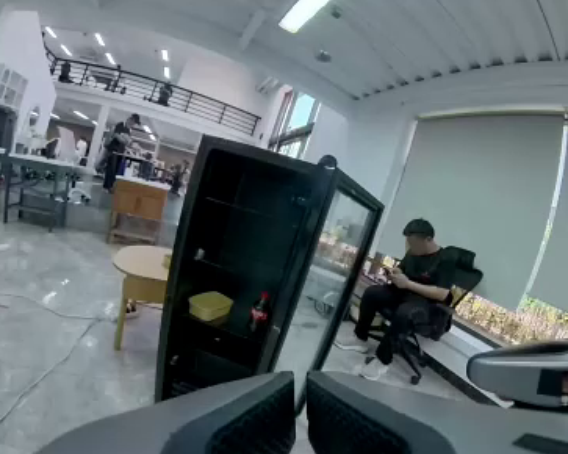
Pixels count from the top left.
**Question:** How far is the container seen at (210, 306) to the red bottle seen at (260, 312)? I need it in cm.
**Answer:** ~18.6 cm.

**Question:** How far are the spot at (105, 351) and the spot at (110, 310) from each other? I need it in cm.
**Answer:** ~39.6 cm.

**Question:** How far does the spot at (376, 68) sit from the spot at (294, 357)? I need it in cm.
**Answer:** ~311.9 cm.

**Question:** If I'm looking through this camera, how far away is the spot at (376, 68)? I need it in cm.
**Answer:** ~247.0 cm.

